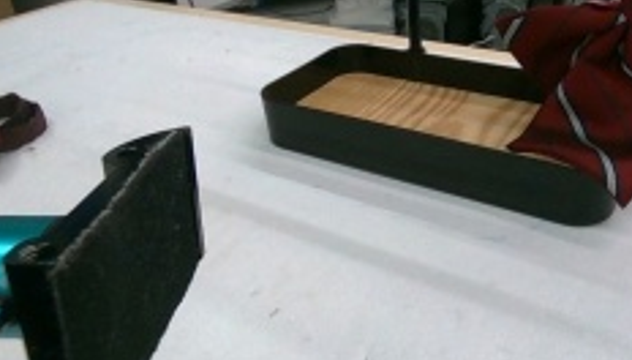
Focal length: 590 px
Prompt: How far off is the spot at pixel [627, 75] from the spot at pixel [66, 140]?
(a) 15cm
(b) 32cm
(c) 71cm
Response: (b) 32cm

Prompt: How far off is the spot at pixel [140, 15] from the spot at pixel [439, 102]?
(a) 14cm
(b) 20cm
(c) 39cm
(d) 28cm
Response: (c) 39cm

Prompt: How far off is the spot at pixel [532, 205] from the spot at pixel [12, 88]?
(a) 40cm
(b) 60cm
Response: (a) 40cm

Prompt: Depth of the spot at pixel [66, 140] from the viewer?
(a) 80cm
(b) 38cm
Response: (b) 38cm

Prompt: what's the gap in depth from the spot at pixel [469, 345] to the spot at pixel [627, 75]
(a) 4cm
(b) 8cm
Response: (a) 4cm

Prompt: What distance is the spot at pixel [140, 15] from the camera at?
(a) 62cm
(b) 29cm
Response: (a) 62cm

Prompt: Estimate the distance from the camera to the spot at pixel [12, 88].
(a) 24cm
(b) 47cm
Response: (b) 47cm

